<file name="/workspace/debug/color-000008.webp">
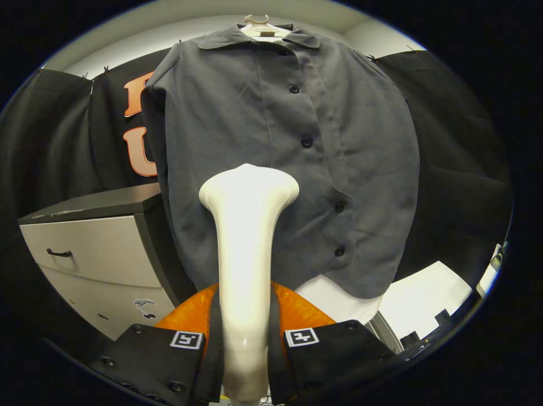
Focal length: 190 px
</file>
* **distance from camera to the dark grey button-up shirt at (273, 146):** 233 mm
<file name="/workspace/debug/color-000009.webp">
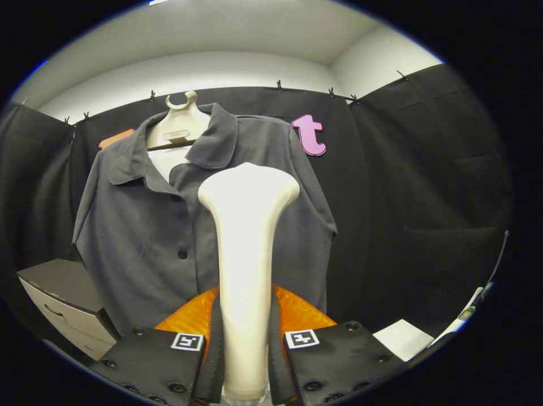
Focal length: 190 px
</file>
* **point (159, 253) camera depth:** 229 mm
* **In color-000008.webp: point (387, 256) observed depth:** 263 mm
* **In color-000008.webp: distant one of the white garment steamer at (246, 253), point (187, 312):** the white garment steamer at (246, 253)
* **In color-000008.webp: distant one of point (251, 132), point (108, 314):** point (108, 314)
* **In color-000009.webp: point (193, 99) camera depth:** 286 mm
